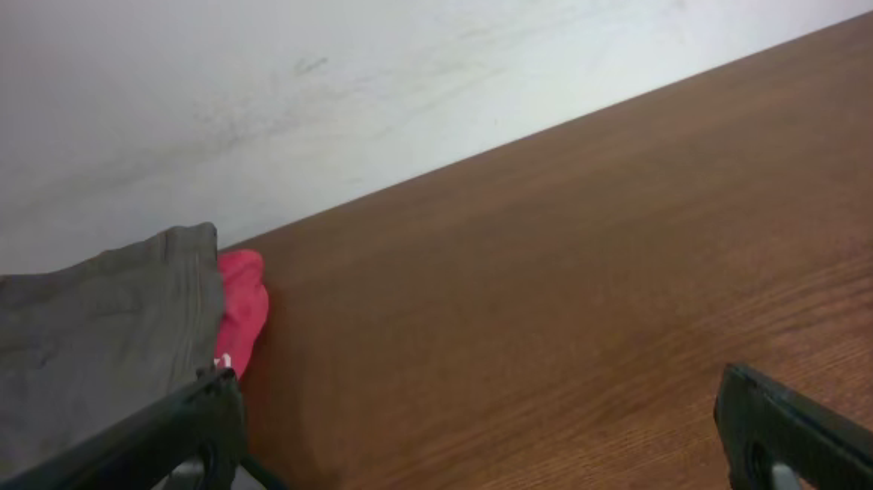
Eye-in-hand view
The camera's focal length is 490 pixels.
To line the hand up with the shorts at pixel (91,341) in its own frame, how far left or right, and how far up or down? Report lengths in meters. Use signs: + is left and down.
[0.306, 0.179]
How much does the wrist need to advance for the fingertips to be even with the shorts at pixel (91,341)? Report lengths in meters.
0.225
